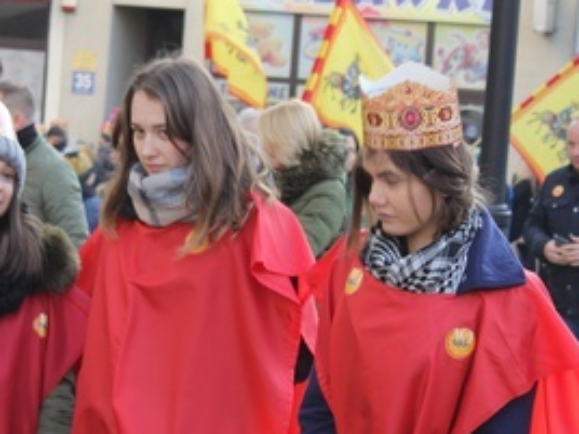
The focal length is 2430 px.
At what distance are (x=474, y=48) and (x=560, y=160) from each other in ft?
49.2

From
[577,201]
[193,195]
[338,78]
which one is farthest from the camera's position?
[338,78]

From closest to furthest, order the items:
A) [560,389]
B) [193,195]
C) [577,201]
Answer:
1. [560,389]
2. [193,195]
3. [577,201]

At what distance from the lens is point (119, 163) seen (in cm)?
607

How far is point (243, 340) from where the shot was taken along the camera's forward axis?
591 cm

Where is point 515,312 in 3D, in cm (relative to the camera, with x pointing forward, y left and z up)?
(483, -44, -19)

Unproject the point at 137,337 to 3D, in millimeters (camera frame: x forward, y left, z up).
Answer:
(5841, 366, -291)

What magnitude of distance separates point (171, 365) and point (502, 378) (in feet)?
4.24

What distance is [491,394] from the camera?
4761mm

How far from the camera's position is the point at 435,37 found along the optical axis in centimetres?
3473

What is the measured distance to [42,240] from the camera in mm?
6024

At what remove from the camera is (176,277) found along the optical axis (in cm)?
585

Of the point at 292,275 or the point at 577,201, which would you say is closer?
the point at 292,275

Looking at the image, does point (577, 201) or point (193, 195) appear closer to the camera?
point (193, 195)

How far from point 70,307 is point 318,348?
1.14 m

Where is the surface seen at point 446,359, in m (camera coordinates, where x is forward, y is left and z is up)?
(4.79, -0.31, -0.28)

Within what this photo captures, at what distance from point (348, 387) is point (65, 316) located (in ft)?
4.25

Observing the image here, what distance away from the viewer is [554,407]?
481 cm

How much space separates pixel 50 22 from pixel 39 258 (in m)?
30.0

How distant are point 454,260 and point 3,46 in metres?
31.4

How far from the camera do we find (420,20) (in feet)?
114

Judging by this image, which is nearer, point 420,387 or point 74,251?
point 420,387

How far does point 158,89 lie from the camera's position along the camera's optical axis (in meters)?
5.87
